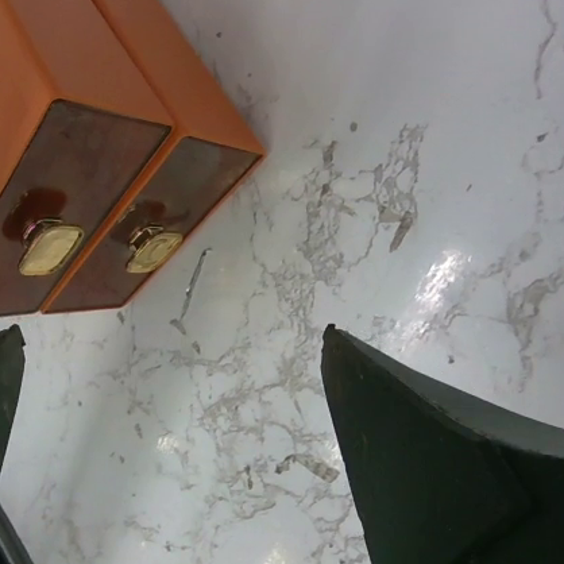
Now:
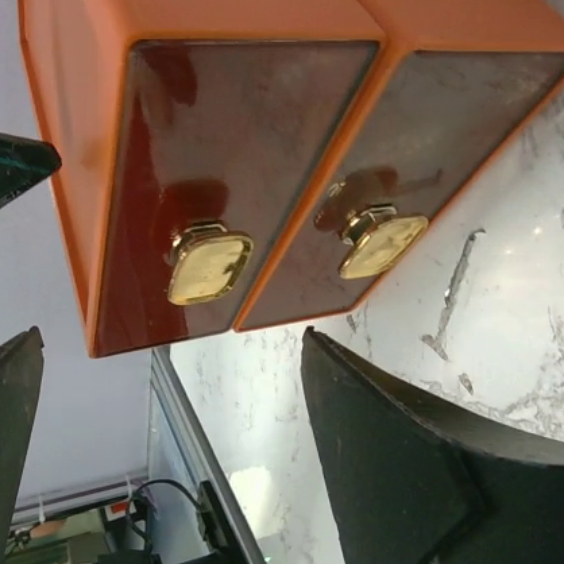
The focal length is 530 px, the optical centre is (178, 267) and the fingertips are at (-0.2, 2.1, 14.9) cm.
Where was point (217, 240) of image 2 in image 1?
[64, 227]
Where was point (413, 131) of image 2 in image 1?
[175, 184]
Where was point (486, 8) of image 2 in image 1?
[220, 122]
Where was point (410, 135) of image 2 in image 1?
[174, 186]
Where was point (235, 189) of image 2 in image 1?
[72, 200]
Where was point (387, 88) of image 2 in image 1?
[170, 154]
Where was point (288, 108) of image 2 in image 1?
[116, 155]
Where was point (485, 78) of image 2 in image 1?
[216, 159]
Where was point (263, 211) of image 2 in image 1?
[85, 218]
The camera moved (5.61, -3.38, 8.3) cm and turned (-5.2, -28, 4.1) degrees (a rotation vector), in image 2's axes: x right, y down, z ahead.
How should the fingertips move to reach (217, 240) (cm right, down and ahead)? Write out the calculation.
Match in image 1: (64, 227)
Lens distortion: small
With the camera's turn undone = (64, 227) rotated by (5.2, 28, -4.1) degrees = (324, 175)
Parallax in x = 324 - 217 = 107 px
Pixels from centre = 324 - 178 = 146 px
Depth = (focal length * move right - pixels from centre * move ahead) / parallax = (530 * 5.61 - 146 * 8.3) / 107 = (2973.3 - 1211.8) / 107 = 1761.5 / 107 = 16.5 cm
Right of the camera = (x - centre x) * depth / focal length = (217 - 178) * 16.5 / 530 = 1.2 cm
Down from the camera = (y - centre y) * depth / focal length = (240 - 267) * 16.5 / 530 = -0.8 cm
From the fingertips = (right, down, depth) - fingertips = (1.2, -0.8, 16.5) - (-0.2, 2.1, 14.9) = (1.4, -2.9, 1.6) cm
If I closed now, would that point be between the fingertips? no
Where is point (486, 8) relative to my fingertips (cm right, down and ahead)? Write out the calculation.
Match in image 1: (220, 122)
Lens distortion: too large to triangulate
Depth by eye ~ 15.4 cm
Right of the camera ~ 9.1 cm
Down from the camera ~ -7.6 cm
From the fingertips = (right, down, depth) - fingertips = (9.1, -7.6, 15.4) - (-0.2, 2.1, 14.9) = (9.3, -9.7, 0.5) cm
If I closed now, would that point be between the fingertips? no
